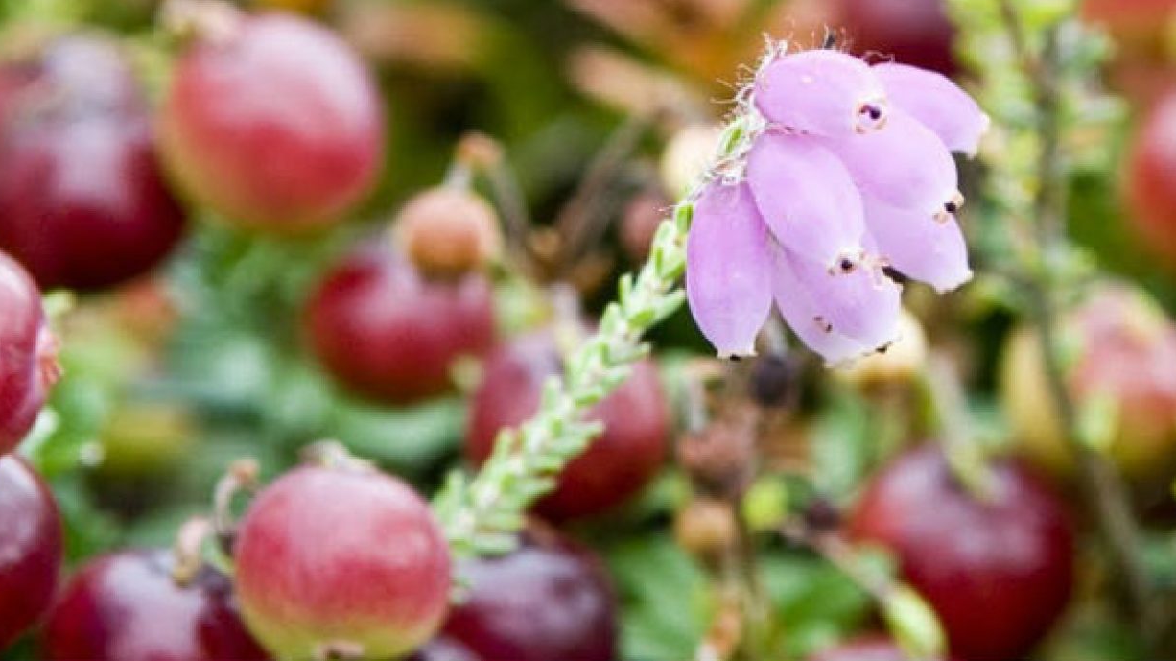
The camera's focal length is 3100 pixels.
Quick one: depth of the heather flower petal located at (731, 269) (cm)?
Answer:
The heather flower petal located at (731, 269) sits about 12.2 cm away.
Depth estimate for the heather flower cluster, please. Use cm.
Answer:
Maybe 12.1 cm.
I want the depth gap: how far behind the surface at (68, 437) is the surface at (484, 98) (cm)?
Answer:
My estimate is 8.1 cm.
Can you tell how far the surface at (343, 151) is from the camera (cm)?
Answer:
I'd estimate 17.7 cm.
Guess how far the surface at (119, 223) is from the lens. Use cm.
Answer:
About 17.2 cm.
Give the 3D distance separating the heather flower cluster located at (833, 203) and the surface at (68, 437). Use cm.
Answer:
It's about 4.9 cm.
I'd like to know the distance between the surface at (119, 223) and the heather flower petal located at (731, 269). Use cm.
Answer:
About 6.1 cm.
